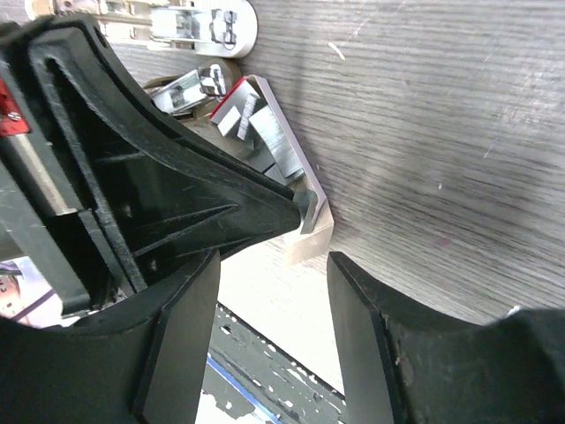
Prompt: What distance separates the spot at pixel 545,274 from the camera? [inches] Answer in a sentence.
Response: The camera is separated from the spot at pixel 545,274 by 4.6 inches.

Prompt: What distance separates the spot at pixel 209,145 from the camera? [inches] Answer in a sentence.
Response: The camera is separated from the spot at pixel 209,145 by 6.1 inches.

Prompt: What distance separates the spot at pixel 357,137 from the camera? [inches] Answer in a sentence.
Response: The camera is separated from the spot at pixel 357,137 by 5.9 inches.

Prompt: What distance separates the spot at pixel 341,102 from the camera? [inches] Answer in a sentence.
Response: The camera is separated from the spot at pixel 341,102 by 5.9 inches.

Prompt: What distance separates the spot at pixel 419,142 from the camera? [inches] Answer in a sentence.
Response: The camera is separated from the spot at pixel 419,142 by 5.2 inches.

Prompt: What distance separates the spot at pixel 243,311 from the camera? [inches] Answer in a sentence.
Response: The camera is separated from the spot at pixel 243,311 by 9.4 inches.

